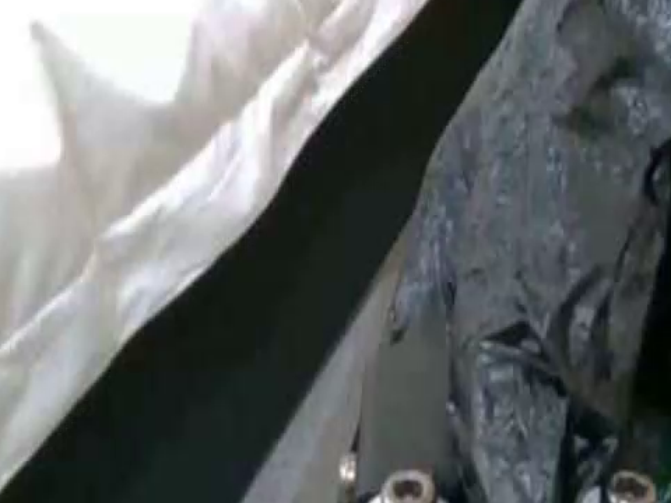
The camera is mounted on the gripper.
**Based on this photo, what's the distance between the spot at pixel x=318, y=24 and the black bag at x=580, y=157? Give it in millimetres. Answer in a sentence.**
A string stretched from the spot at pixel x=318, y=24 to the black bag at x=580, y=157 would measure 283mm.

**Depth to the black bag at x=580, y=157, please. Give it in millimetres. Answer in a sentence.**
The z-distance from the camera to the black bag at x=580, y=157 is 116mm.

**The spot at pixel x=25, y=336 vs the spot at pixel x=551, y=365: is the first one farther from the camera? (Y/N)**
Y.

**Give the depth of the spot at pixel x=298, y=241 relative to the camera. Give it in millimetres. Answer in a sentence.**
The z-distance from the camera to the spot at pixel x=298, y=241 is 430mm.

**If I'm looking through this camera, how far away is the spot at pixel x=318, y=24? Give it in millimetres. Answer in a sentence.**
By my estimate, the spot at pixel x=318, y=24 is 383mm from the camera.

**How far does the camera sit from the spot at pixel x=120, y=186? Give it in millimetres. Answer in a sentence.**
The distance between the lens and the spot at pixel x=120, y=186 is 277mm.

